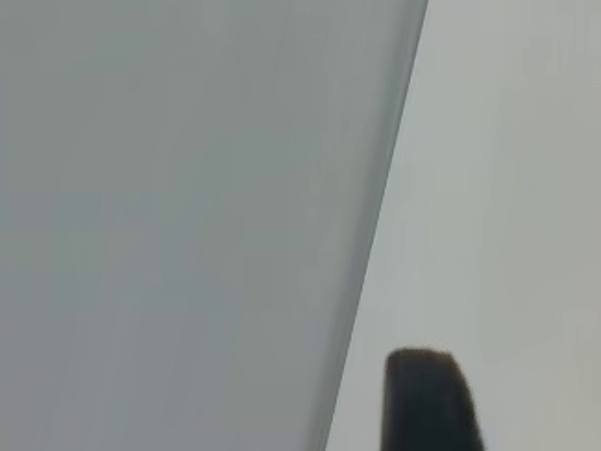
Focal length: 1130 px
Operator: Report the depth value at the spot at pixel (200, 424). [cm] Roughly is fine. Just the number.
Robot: 59
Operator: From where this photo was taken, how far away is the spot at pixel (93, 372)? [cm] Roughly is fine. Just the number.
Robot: 54
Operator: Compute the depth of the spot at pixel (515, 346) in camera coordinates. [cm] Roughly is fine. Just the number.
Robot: 59
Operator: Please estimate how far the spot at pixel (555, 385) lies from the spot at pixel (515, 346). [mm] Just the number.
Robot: 28
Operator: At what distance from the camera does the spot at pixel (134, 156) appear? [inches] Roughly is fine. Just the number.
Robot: 21
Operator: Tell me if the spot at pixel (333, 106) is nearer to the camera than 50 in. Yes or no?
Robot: yes
